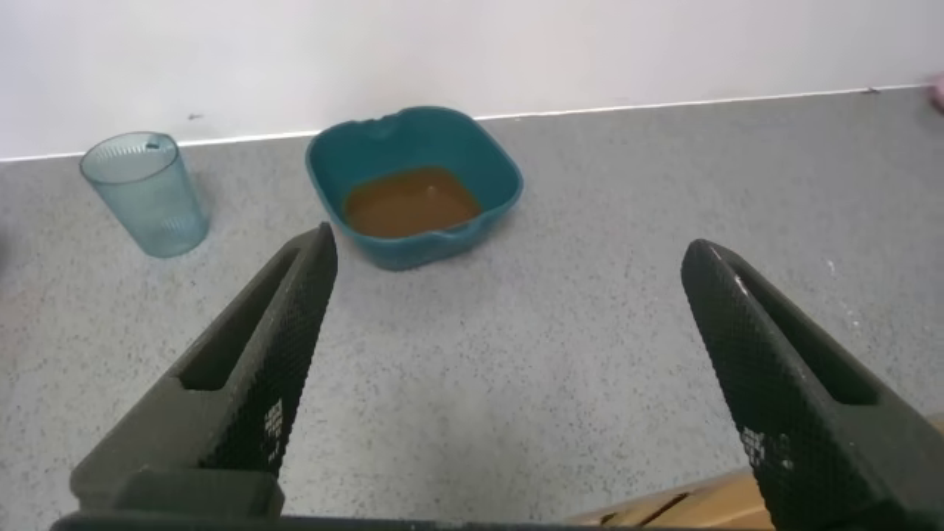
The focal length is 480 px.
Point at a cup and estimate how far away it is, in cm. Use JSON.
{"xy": [145, 192], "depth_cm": 44.8}
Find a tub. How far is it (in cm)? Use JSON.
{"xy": [494, 168], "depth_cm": 55.6}
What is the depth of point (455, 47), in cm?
64.2
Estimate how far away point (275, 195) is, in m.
0.59
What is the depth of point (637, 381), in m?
0.46
